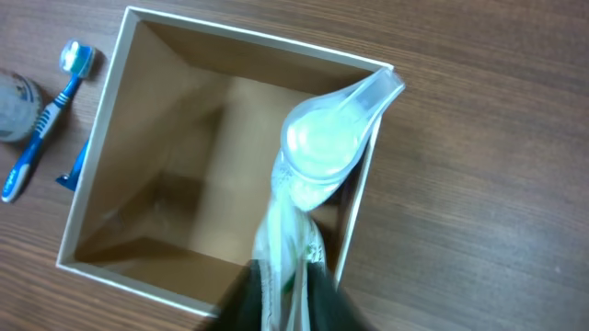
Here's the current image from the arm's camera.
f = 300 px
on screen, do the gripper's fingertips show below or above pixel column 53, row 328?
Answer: Above.
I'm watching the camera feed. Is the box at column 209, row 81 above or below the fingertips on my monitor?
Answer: Above.
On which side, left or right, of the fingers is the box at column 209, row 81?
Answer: Left.
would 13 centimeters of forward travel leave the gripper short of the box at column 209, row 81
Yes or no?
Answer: Yes.
